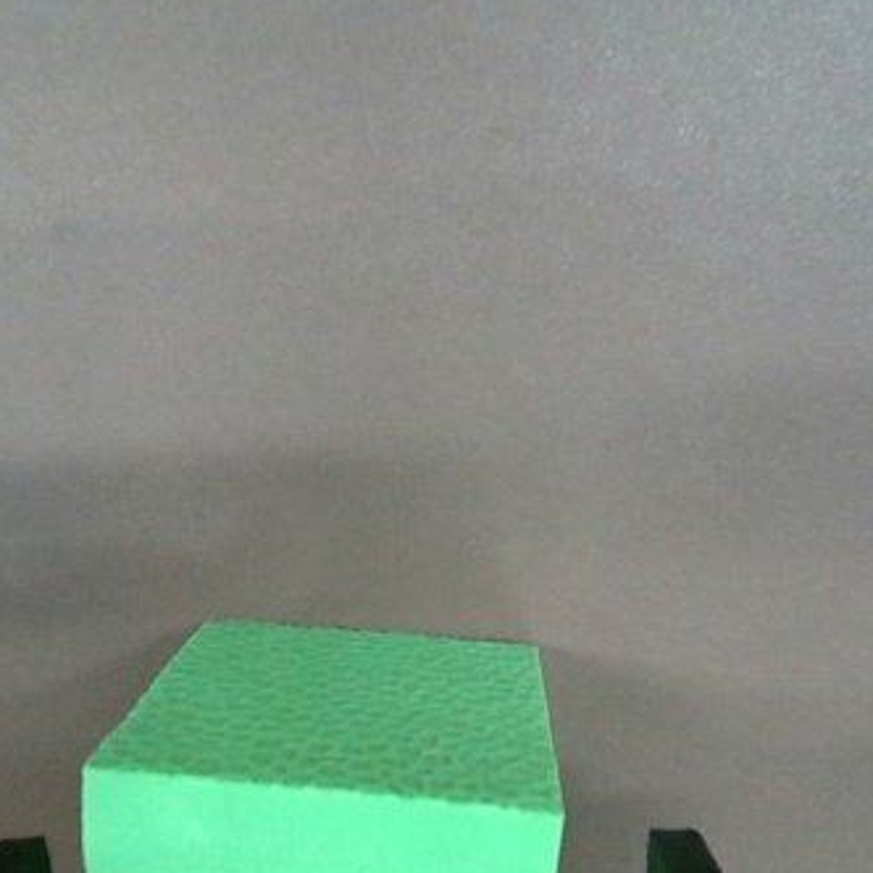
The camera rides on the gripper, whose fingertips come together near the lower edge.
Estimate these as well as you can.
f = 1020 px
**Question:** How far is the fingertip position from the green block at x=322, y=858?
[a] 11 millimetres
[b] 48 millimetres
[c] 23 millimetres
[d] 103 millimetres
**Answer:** [b] 48 millimetres

